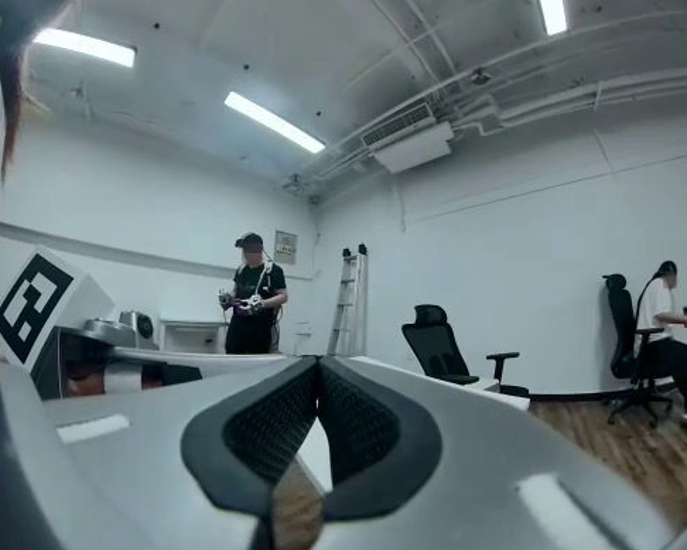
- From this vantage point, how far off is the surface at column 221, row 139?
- 90.1 in
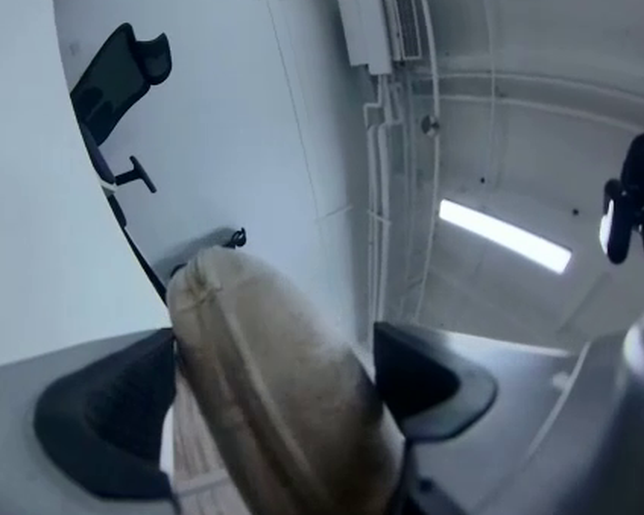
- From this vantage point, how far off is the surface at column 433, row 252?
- 137.8 in
